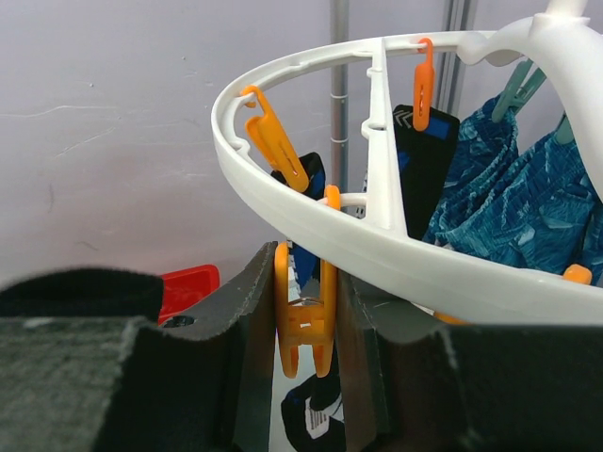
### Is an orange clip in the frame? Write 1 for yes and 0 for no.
1

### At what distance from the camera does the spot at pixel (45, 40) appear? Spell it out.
forty-one centimetres

